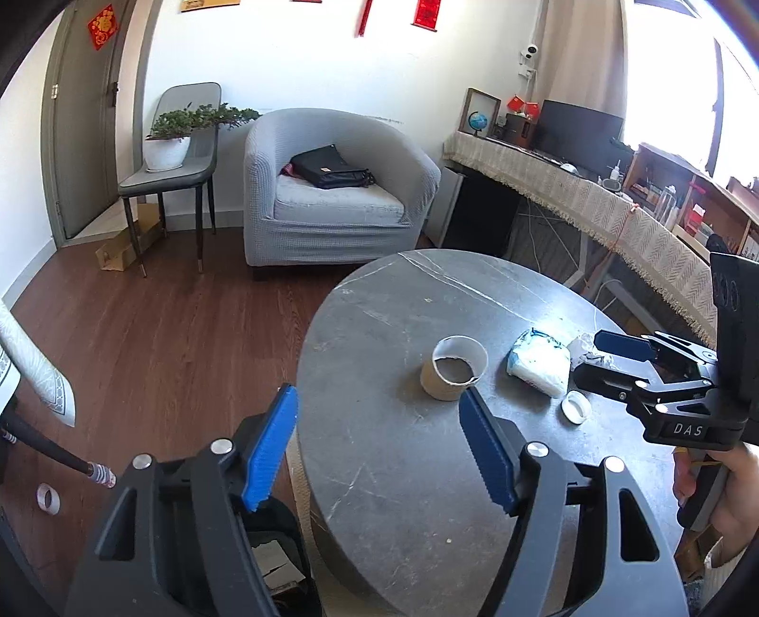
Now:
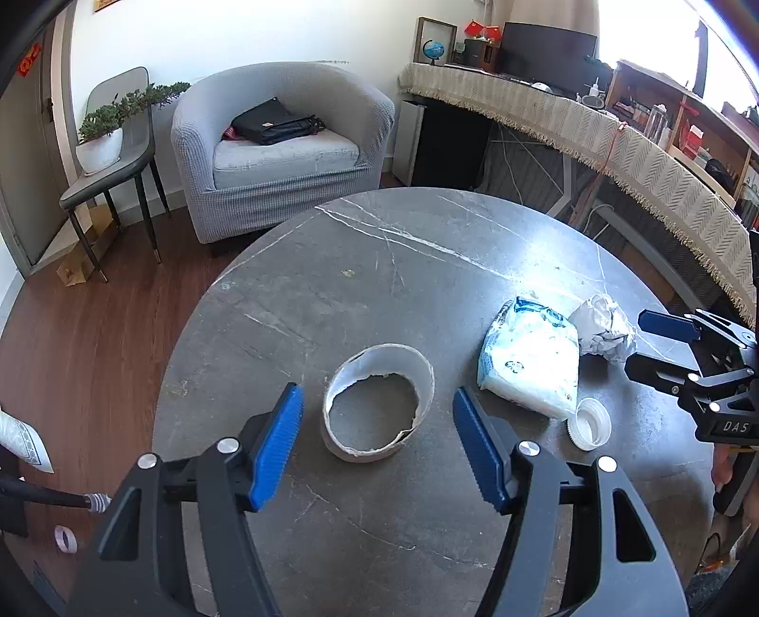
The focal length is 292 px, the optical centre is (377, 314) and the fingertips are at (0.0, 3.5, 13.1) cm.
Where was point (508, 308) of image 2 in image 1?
[526, 333]
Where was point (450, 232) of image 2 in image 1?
[489, 286]
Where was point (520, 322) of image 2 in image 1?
[534, 341]
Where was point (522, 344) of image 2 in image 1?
[534, 351]
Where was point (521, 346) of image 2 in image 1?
[534, 352]
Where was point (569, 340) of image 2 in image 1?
[564, 356]
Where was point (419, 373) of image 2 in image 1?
[478, 355]
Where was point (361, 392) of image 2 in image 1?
[442, 364]
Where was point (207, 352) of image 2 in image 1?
[339, 328]
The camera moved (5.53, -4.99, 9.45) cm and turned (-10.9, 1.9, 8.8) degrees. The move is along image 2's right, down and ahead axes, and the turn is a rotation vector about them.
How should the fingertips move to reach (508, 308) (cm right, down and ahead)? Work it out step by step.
Same point in image 1: (526, 333)
Lens distortion: small
Corrected for the turn = (526, 333) rotated by (10.9, -1.9, -8.8) degrees = (513, 255)
Shift in y = 255 − 308 = -53 px
Pixels from centre = 255 − 314 = -59 px
Depth = (focal length × move down − pixels from centre × move ahead) / shift = (292 × (-4.99) − (-59) × 9.45) / (-53) = (-1457.08 − (-557.55)) / (-53) = -899.53 / (-53) = 17.0 cm
Right of the camera ≈ 8.2 cm
Down from the camera ≈ -0.4 cm
Offset = (right, down, depth) − fingertips = (8.2, -0.4, 17.0) − (0.0, 3.5, 13.1) = (8.2, -3.9, 3.9) cm
Between the fingers? no
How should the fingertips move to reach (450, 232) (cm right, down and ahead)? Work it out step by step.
Same point in image 1: (489, 286)
Lens distortion: too large to triangulate
Depth by eye ≈ 24.7 cm
Right of the camera ≈ 6.5 cm
Down from the camera ≈ -7.3 cm
Offset = (right, down, depth) − fingertips = (6.5, -7.3, 24.7) − (0.0, 3.5, 13.1) = (6.5, -10.8, 11.6) cm
Between the fingers? no
